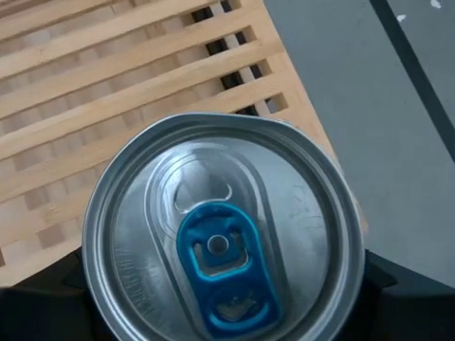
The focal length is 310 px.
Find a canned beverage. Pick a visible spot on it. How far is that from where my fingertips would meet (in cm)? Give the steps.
Where the fingertips would meet: at (213, 225), depth ≈ 10.9 cm
Canned beverage: at (223, 247), depth ≈ 5.8 cm
Forward = object depth - fingertip depth = 5.8 - 10.9 = -5.1 cm
Right of the fingertips ≈ -0.3 cm
Down from the fingertips ≈ -0.4 cm
Total distance = √(forward² + right² + down²) = √((-5.1)² + (-0.3)² + (-0.4)²) = 5.1 cm
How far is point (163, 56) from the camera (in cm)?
22.0
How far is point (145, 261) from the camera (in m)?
0.060
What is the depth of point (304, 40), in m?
1.337
